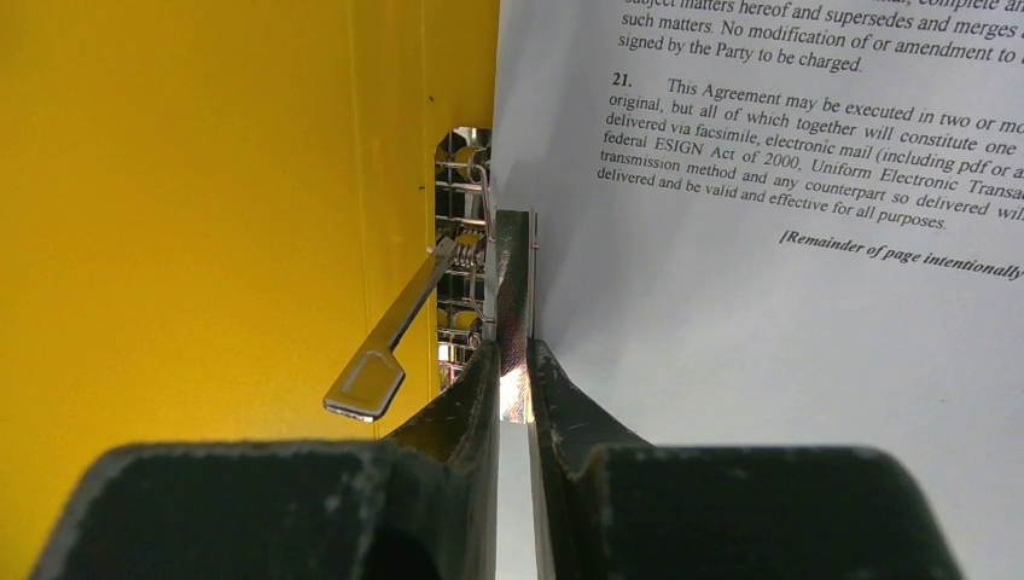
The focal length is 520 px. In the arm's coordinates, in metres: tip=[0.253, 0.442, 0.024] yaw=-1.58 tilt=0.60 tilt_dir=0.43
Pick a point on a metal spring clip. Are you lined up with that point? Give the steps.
Metal spring clip: pixel (512, 272)
Spot straight below the gripper: (514, 351)
Error right in the image ≈ 0.000 m
Error up in the image ≈ 0.025 m
Image right, in the arm's axes = (cos(yaw), sin(yaw)) = (cos(-1.58), sin(-1.58)) = (-0.009, -1.000)
Image up, in the arm's axes = (-sin(yaw), cos(yaw)) = (1.000, -0.009)
Move = error right × image right + error up × image up = 0.000 × (-0.009, -1.000) + 0.025 × (1.000, -0.009) = (0.025, 0.000) m
Goal = tip + move = (0.253, 0.442) + (0.025, 0.000) = (0.278, 0.442) m
Length of the move = √(0.025² + 0.000²) = 0.025 m
Lined up (within 0.02 m)? 0.025 ≥ 0.02, so no
